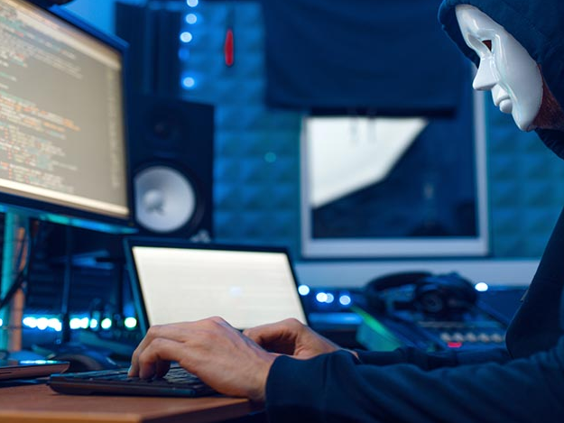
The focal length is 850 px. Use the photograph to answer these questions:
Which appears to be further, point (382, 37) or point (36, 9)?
point (382, 37)

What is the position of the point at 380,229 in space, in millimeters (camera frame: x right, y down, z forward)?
(367, 67, 3186)

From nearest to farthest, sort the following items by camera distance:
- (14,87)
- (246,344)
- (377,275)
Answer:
(246,344)
(14,87)
(377,275)

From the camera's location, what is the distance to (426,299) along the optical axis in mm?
2052

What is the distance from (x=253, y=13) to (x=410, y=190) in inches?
35.2

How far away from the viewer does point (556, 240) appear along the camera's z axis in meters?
0.96

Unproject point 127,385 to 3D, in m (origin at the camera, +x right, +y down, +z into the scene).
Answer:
(-0.14, 0.16, 0.77)

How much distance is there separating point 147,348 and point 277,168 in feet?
7.40

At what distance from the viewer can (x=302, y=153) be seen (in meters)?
3.10

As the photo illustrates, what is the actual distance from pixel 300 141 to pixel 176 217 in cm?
113

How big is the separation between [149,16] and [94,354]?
1992 mm

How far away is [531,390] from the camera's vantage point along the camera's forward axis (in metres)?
0.73

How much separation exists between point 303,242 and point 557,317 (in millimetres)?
2130

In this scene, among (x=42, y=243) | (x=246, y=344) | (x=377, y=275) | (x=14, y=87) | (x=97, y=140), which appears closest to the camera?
(x=246, y=344)

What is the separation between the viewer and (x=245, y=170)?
10.0ft

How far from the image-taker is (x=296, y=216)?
3.05m

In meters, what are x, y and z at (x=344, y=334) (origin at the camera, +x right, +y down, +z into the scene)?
(0.15, 0.29, 2.01)

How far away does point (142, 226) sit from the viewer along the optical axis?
6.40 feet

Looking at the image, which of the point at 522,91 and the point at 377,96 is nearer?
the point at 522,91

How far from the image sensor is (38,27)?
136 centimetres

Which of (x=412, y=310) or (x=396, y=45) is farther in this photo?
(x=396, y=45)

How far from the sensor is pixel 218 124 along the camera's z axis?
3074mm

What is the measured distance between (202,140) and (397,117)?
1279mm
